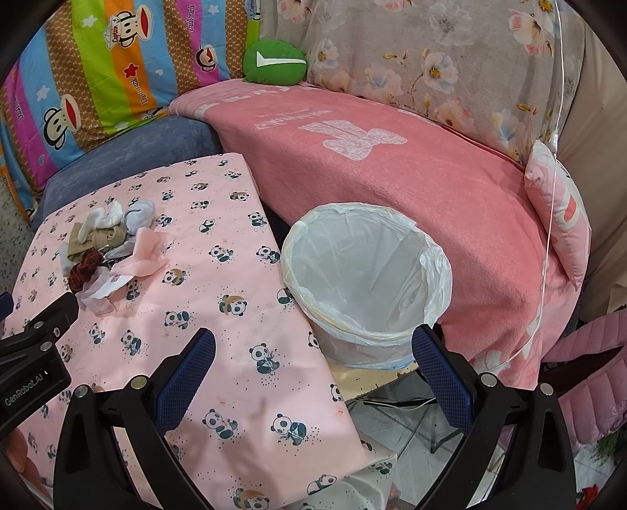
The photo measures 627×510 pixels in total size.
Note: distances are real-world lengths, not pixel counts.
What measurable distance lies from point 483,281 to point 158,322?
1.647 feet

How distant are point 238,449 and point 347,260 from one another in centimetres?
39.6

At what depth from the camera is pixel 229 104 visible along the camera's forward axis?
70.6 centimetres

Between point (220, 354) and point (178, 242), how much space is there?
19.7 cm

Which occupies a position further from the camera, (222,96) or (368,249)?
(222,96)

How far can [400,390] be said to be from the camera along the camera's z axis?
34.93 inches

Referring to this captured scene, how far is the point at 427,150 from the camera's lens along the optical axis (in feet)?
1.875

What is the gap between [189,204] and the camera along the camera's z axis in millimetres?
399

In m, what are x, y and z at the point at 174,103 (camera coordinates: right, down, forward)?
(-0.657, -0.748, 0.808)

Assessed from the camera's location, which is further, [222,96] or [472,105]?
[222,96]

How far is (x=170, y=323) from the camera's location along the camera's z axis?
25.5cm

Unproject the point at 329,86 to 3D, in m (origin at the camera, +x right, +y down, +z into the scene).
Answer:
(0.074, -0.917, 1.015)

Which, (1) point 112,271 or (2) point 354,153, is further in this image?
(2) point 354,153

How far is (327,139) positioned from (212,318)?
0.460 meters

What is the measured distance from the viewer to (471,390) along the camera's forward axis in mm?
62

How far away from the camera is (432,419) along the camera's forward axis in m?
0.812

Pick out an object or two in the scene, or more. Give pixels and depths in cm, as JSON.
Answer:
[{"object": "pink blanket", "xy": [392, 165], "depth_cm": 47.9}, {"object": "white liner", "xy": [365, 283], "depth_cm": 52.2}]

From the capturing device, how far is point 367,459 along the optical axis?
0.619ft
